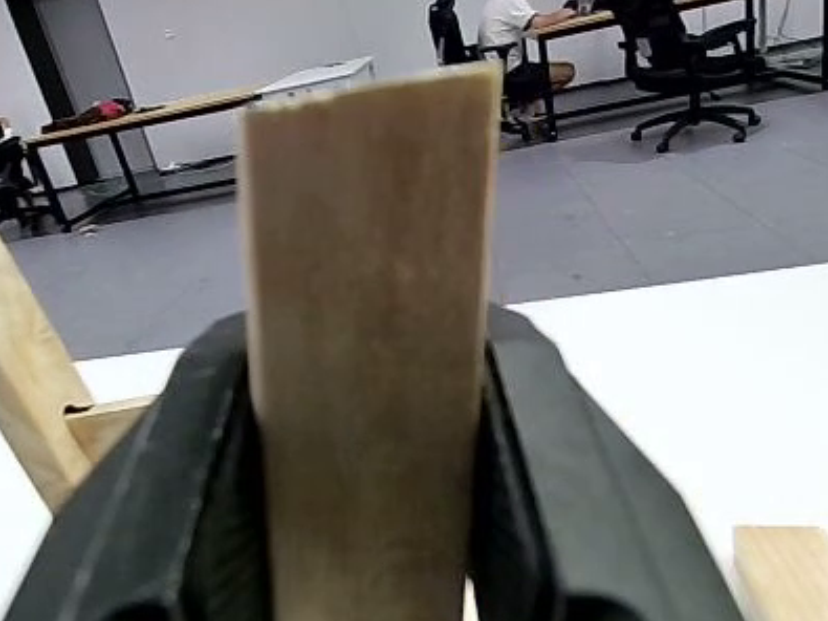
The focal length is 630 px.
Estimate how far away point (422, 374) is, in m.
0.07
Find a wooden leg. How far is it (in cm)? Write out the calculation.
Position in the image: (365, 212)
Edge pixels: (252, 381), (478, 381)
Size in the image = 478 - 252 = 226 px
True size: about 2.4 cm
Distance from the camera = focal length * true size / size in the image = 630 * 2.4 / 226 = 6.7 cm
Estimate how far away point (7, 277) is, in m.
0.24
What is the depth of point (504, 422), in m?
0.07
